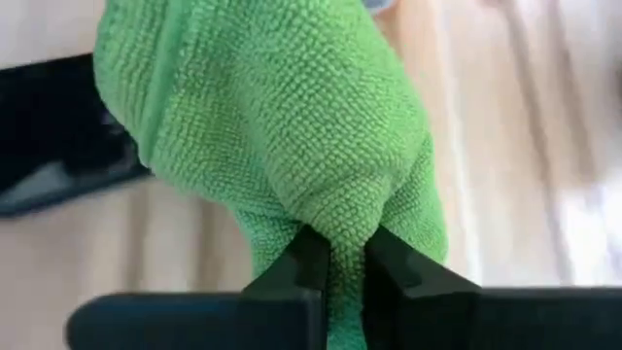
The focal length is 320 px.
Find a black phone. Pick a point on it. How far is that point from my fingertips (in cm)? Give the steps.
Where the fingertips would meet: at (341, 229), depth ≈ 10.9 cm
Black phone: at (68, 147), depth ≈ 16.3 cm
Forward = object depth − fingertip depth = 16.3 − 10.9 = 5.4 cm
Right of the fingertips ≈ -13.7 cm
Down from the fingertips ≈ -3.3 cm
Straight-line distance = √(forward² + right² + down²) = √(5.4² + (-13.7)² + (-3.3)²) = 15.1 cm
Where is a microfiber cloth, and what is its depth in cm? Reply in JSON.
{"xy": [256, 88], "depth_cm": 8.5}
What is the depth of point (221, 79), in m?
0.090
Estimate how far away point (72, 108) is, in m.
0.166
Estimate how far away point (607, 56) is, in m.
0.269
